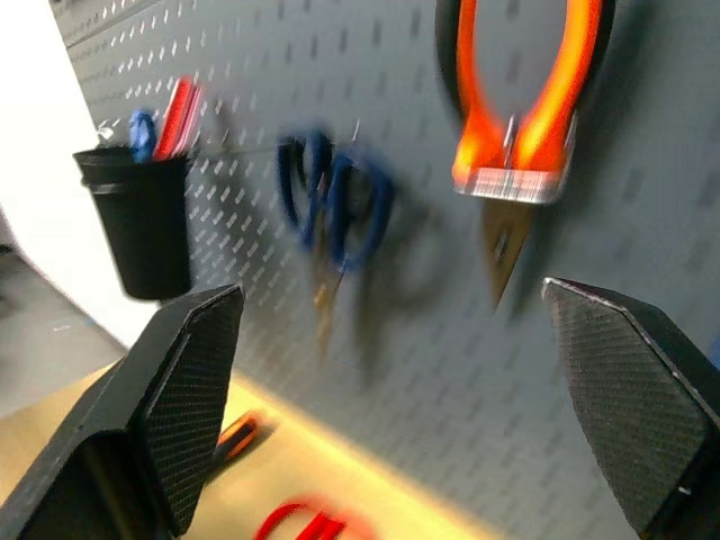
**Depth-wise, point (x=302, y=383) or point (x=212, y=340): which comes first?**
point (x=212, y=340)

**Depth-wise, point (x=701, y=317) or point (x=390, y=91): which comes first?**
point (x=701, y=317)

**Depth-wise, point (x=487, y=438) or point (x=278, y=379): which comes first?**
point (x=487, y=438)

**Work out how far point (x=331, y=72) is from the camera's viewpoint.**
approx. 24 cm

